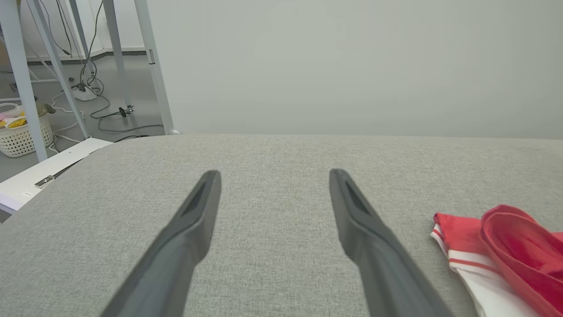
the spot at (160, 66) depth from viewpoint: 0.65 m
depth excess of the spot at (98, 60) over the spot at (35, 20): 1.59 m
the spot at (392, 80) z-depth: 0.63 m
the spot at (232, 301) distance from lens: 0.21 m
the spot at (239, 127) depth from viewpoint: 0.73 m
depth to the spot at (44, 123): 1.14 m
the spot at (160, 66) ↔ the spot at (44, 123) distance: 0.90 m
